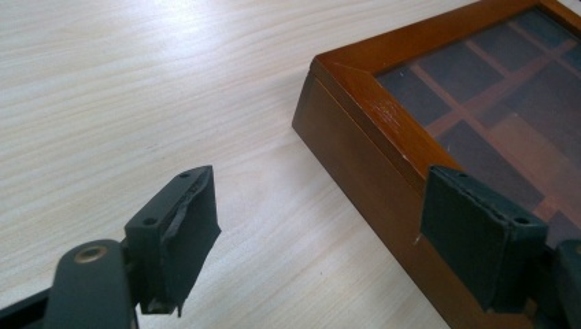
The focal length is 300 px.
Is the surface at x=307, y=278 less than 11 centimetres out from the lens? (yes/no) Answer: no
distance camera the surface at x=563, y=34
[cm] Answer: It's roughly 25.0 centimetres from the lens.
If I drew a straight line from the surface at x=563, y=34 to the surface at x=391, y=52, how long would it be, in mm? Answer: 187 millimetres
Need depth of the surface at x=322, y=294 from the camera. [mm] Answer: Depth: 158 millimetres.
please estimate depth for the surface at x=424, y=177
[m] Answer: Somewhere near 0.136 metres.
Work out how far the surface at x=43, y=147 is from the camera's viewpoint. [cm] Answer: Roughly 16.9 centimetres from the viewpoint.
